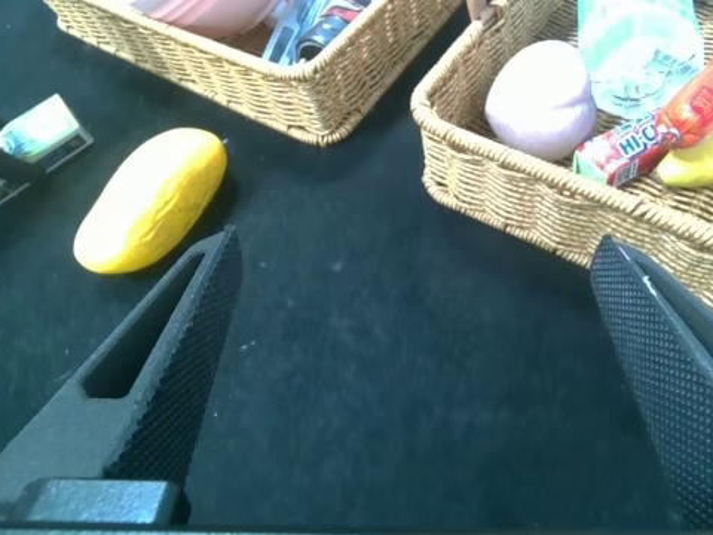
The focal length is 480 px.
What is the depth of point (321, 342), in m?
0.28
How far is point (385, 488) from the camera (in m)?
0.23
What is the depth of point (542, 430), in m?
0.23
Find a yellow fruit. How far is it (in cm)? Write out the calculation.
Location: (161, 187)
Endpoints: (100, 273), (203, 131)
Size in pixels = sqrt((203 - 100)^2 + (273 - 131)^2) = 175 px
Actual size ≈ 11.5 cm
Depth = focal length * actual size / size in pixels = 480 * 11.5 / 175 = 31.5 cm
